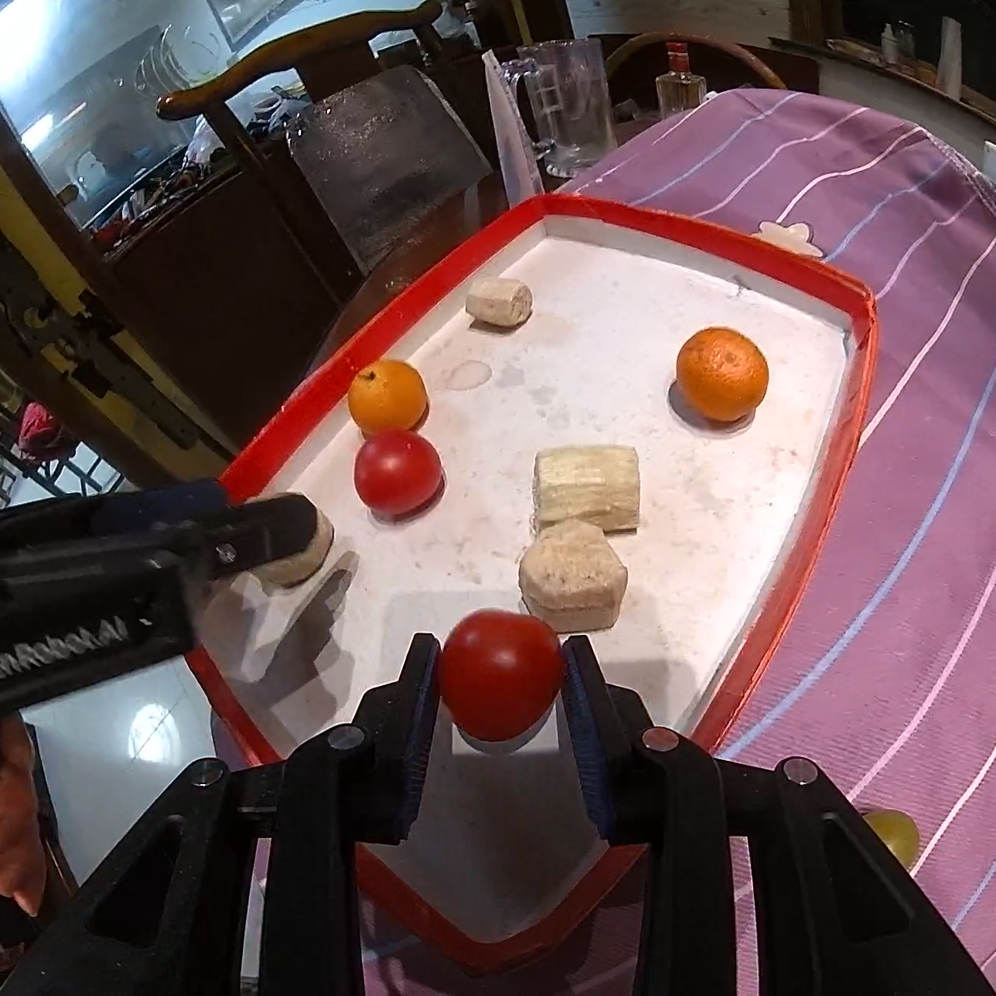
Given a 7 cm finger opening, is the red tomato @ (501,666) narrow enough? Yes or no?
Answer: yes
What displacement of the red tomato @ (501,666), in camera-frame left/right, up/down and forward/back, would make it coincide with the beige chunk @ (574,578)? Round it.
Answer: right by 2 cm; up by 2 cm; forward by 2 cm
